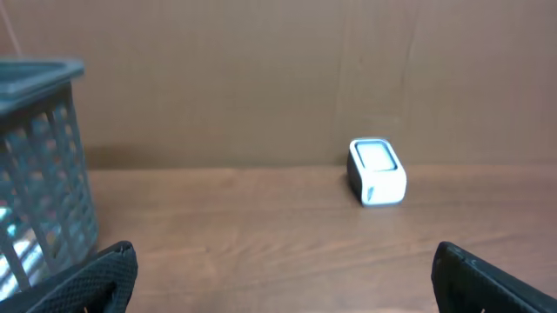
| approach-axis distance from the gripper tips to the basket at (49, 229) | 0.168 m |
| the basket left or right of hand | left |
